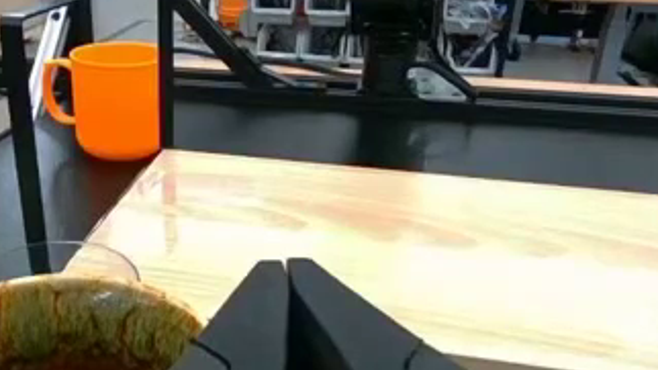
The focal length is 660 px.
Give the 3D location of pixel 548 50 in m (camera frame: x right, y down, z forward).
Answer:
(1.128, -0.713, 3.685)

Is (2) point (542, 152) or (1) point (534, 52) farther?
(1) point (534, 52)

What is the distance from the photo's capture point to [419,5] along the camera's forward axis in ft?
2.31

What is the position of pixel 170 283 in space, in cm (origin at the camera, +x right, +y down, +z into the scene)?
(-8.0, 4.9, 32.3)

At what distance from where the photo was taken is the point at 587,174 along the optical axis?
0.60 meters

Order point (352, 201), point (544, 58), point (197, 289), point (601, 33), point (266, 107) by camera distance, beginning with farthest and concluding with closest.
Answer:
point (544, 58)
point (601, 33)
point (266, 107)
point (352, 201)
point (197, 289)

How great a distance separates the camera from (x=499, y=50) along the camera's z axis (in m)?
2.47

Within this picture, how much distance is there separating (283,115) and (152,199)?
0.31 metres

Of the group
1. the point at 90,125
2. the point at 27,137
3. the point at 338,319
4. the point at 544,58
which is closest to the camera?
the point at 338,319

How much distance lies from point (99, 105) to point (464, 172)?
12.46 inches

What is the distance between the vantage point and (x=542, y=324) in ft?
1.06

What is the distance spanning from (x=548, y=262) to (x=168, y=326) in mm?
245

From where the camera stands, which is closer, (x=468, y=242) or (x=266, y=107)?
(x=468, y=242)

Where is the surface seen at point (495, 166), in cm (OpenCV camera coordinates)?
(14.1, -1.7, 60.8)

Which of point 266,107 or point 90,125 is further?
point 266,107

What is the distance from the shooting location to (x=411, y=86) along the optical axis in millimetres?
749

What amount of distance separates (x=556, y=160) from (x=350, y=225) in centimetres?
30.2

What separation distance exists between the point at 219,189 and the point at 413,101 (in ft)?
1.16

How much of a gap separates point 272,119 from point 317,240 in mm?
332

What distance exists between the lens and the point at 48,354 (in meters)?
0.20

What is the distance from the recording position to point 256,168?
464 millimetres

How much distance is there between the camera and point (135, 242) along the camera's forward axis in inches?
13.99

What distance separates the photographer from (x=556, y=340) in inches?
12.35
